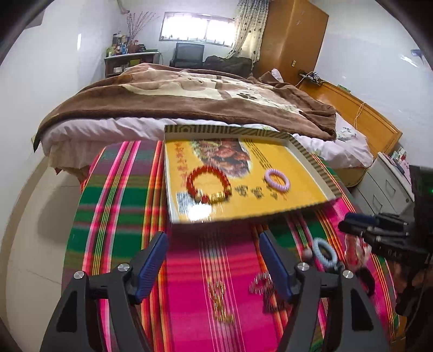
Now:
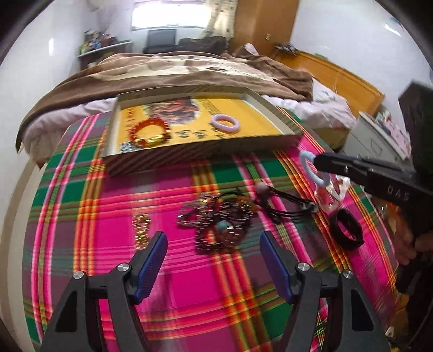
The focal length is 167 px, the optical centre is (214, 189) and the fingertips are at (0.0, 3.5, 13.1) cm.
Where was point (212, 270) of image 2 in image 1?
[275, 326]
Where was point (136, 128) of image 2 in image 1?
[192, 176]
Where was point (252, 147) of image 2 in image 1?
[302, 211]
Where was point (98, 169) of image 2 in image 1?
[156, 222]
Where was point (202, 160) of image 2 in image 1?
[262, 224]
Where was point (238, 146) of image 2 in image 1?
[293, 212]
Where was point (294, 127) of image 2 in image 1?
[333, 187]
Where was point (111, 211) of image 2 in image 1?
[180, 274]
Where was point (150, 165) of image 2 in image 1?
[217, 228]
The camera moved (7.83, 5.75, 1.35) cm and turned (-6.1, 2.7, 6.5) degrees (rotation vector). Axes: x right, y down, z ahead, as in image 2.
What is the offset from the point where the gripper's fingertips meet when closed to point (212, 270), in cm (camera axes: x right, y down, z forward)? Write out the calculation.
In image 1: (275, 326)
Lens distortion: too large to triangulate
Depth by eye: about 13.7 cm
Right of the camera: about -0.2 cm
Down from the camera: about 7.2 cm
Offset = (right, down, depth) - fingertips = (-0.2, 7.2, 13.7) - (0.0, 3.5, 13.1) = (-0.2, 3.7, 0.6) cm
If I closed now, would that point be between the fingertips? no
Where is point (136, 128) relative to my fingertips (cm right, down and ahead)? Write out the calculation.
In image 1: (192, 176)
Lens distortion: too large to triangulate
Depth by eye: about 24.2 cm
Right of the camera: about -12.9 cm
Down from the camera: about -10.2 cm
Offset = (right, down, depth) - fingertips = (-12.9, -10.2, 24.2) - (0.0, 3.5, 13.1) = (-12.9, -13.7, 11.1) cm
If I closed now, would that point be between the fingertips? no
